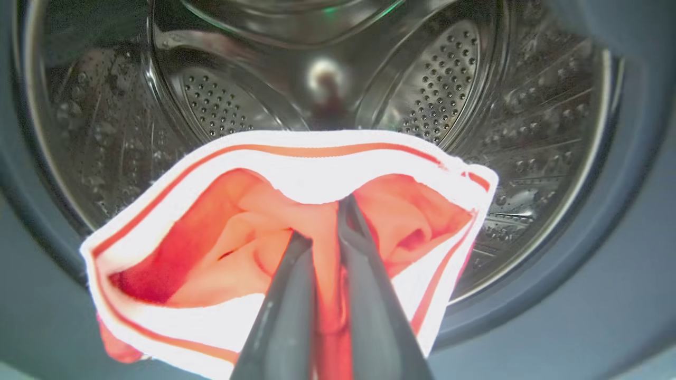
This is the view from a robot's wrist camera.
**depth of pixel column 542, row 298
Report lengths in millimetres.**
166 millimetres

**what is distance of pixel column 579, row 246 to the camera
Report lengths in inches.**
6.0 inches

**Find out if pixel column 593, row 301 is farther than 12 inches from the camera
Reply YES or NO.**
NO

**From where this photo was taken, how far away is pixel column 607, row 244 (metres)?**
0.135 metres

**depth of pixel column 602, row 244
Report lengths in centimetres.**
13.8 centimetres

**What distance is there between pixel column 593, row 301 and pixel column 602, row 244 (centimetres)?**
3.2 centimetres

